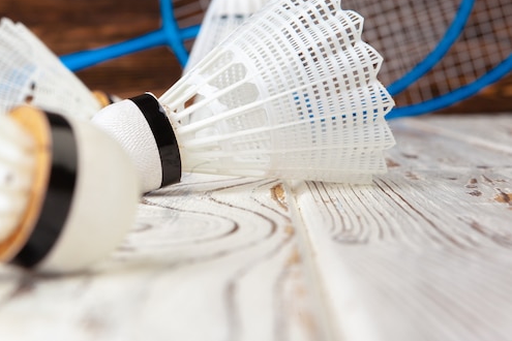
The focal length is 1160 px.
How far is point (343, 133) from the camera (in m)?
0.303
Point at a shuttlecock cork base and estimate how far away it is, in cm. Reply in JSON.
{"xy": [68, 197], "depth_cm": 19.7}
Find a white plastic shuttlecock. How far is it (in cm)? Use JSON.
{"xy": [268, 100], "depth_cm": 29.7}
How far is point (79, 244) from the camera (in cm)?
20.0
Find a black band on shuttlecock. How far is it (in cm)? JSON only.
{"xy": [53, 195], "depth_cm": 19.6}
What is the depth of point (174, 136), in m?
0.302
